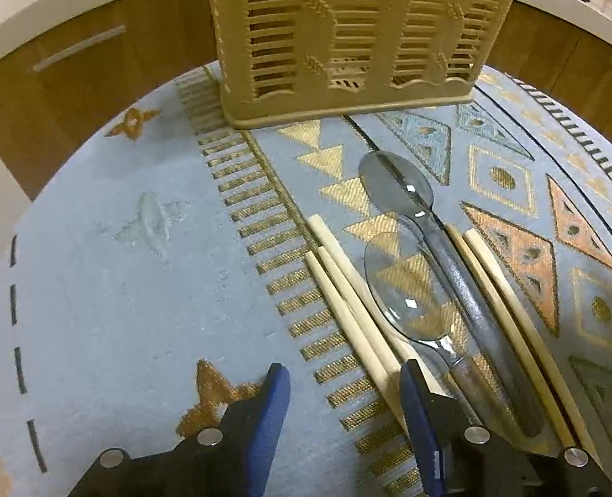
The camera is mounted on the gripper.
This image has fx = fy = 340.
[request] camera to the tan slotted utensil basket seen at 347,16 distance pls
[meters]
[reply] 0.149 m
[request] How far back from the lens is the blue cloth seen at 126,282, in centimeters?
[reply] 14.9 cm
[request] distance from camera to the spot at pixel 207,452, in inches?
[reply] 2.7 in
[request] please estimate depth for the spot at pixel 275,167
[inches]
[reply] 7.2 in
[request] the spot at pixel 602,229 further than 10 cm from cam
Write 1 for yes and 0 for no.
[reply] 1
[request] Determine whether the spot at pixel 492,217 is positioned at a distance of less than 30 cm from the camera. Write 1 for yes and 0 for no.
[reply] 1
